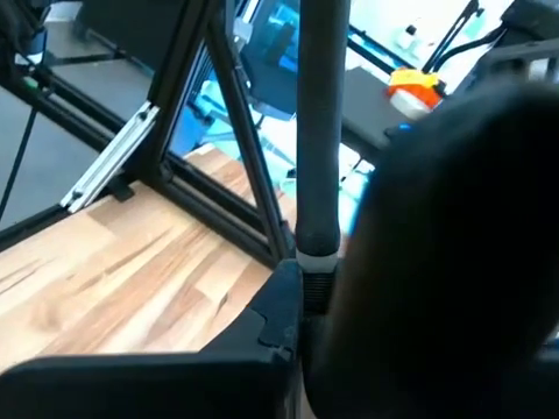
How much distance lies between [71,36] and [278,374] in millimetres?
2887

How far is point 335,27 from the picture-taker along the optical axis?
0.086 metres

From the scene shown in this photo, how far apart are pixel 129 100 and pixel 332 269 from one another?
90.02 inches

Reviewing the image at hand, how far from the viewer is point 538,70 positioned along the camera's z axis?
201 mm

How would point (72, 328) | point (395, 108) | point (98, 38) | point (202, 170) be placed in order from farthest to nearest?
point (98, 38), point (395, 108), point (202, 170), point (72, 328)

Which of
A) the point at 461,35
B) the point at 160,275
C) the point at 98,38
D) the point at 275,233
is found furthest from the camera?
the point at 98,38

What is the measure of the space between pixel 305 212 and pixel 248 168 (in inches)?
13.61

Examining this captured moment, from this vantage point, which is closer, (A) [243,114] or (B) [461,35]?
(A) [243,114]

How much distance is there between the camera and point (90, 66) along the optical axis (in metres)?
2.200

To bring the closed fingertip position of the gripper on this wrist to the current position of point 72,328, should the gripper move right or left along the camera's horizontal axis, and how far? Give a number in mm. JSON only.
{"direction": "left", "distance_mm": 188}

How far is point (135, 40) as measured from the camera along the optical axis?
2412 mm

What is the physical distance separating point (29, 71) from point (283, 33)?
182.4 centimetres

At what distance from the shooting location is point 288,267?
0.098 m

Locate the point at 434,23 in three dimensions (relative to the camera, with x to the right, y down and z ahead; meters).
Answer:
(0.917, -1.095, 2.189)

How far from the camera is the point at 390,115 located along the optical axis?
3.008 ft

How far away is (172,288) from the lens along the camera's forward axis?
39.7 cm

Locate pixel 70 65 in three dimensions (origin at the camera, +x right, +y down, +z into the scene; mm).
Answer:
(-1173, -807, 2109)

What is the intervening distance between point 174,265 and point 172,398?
40.1cm

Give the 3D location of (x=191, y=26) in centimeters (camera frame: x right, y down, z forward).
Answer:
(-9.1, -19.0, 38.8)

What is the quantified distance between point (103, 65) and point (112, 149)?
2.208 meters

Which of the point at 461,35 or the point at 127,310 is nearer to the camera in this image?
the point at 127,310

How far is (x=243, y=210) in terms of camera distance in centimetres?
51.8

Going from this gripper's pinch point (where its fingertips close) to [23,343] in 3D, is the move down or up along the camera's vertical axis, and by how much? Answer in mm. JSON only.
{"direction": "down", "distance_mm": 87}

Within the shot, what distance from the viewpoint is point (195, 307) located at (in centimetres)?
39.1

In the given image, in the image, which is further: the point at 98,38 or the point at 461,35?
the point at 98,38

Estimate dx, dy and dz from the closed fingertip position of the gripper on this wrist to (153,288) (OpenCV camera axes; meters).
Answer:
(-0.142, 0.062, 0.277)

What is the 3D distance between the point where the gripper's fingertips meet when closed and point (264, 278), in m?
0.367
